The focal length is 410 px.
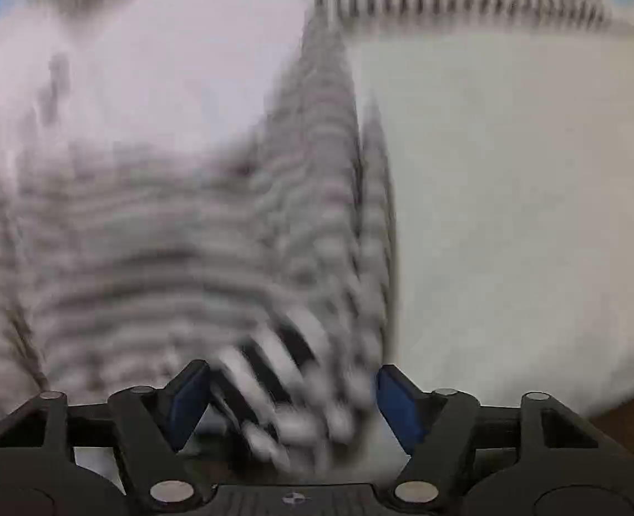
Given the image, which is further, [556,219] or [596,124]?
[596,124]

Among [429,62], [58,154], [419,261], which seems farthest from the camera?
[429,62]

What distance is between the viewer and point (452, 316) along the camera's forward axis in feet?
0.623

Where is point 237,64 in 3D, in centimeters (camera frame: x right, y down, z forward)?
(-5.5, -13.8, 26.9)

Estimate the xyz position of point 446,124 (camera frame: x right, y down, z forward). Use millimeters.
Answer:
(82, -85, 246)

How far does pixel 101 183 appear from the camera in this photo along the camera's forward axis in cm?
22.3

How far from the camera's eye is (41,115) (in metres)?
0.264

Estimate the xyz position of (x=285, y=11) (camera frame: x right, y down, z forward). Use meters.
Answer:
(-0.024, -0.205, 0.303)

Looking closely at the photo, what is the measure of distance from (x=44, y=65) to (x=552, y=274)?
1.460ft

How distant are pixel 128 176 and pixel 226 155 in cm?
6.0

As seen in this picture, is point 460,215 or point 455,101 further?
point 455,101

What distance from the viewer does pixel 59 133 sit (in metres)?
0.249

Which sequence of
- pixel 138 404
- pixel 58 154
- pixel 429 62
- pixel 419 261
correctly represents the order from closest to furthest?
pixel 138 404
pixel 419 261
pixel 58 154
pixel 429 62

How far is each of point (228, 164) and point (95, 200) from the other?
82mm

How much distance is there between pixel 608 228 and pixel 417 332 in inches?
5.71

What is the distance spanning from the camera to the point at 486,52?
0.926 ft

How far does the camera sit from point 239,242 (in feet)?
0.646

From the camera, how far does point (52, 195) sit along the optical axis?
0.724 feet

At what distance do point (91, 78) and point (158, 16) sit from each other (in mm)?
92

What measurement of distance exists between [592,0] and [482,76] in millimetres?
280

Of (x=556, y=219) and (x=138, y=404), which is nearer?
(x=138, y=404)

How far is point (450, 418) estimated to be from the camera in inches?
3.18

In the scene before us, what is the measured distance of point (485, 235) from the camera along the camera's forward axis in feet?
0.686
